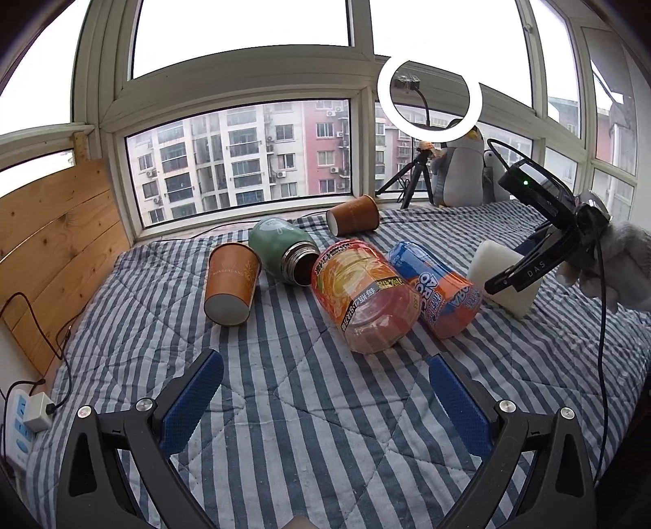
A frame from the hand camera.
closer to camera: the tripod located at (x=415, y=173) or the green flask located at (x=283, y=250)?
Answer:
green flask
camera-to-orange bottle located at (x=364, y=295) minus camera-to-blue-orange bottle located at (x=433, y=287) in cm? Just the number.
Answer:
-3.5
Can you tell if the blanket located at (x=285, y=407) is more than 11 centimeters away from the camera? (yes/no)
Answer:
yes
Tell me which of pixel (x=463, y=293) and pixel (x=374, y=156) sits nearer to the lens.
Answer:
pixel (x=463, y=293)
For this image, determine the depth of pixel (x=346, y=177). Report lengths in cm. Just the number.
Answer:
69.7
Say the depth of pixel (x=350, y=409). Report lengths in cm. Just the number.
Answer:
18.5
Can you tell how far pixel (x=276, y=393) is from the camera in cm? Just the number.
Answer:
20.1
